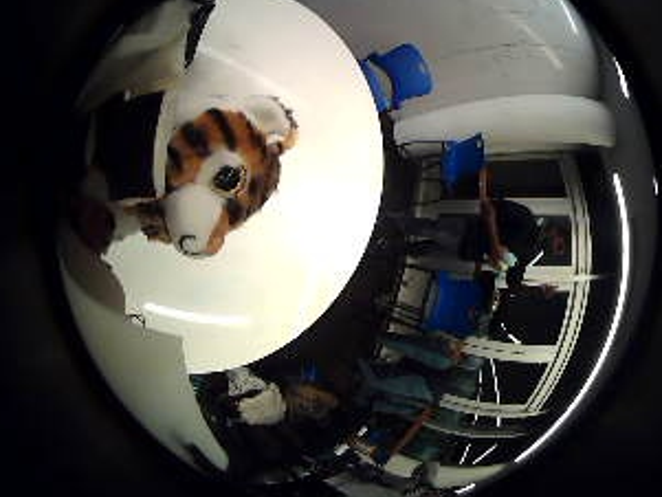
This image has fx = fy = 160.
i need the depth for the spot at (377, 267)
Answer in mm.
Around 1924 mm.
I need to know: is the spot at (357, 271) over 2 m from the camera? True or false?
False
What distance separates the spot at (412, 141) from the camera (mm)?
Roughly 1490 mm.
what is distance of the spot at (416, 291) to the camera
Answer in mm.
Close to 2359 mm.
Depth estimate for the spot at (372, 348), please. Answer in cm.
Around 212.0 cm.
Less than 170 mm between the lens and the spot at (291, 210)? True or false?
False
